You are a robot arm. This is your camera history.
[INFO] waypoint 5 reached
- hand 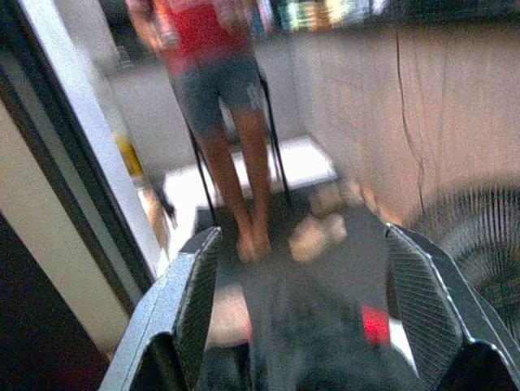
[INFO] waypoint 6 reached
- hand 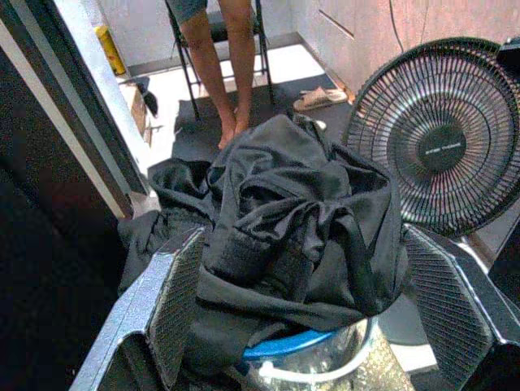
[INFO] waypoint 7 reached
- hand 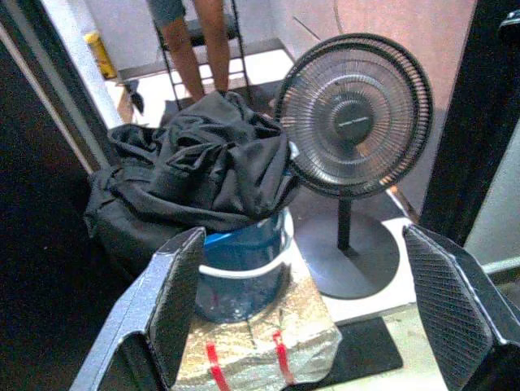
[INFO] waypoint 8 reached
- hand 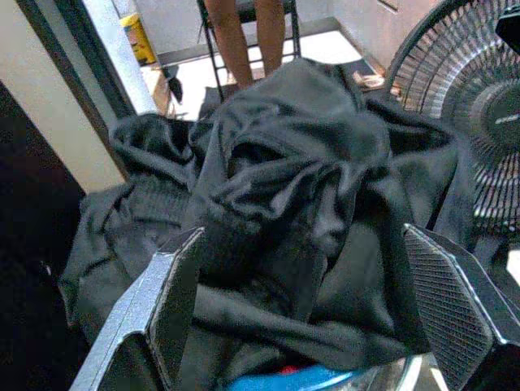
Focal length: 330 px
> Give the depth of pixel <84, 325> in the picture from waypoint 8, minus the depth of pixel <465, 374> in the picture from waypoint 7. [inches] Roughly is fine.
6 in
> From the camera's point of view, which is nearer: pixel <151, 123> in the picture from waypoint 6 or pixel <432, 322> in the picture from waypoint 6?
pixel <432, 322> in the picture from waypoint 6
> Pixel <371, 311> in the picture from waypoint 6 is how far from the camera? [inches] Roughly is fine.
around 11 in
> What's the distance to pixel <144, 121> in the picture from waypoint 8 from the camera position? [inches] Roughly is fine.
around 12 in
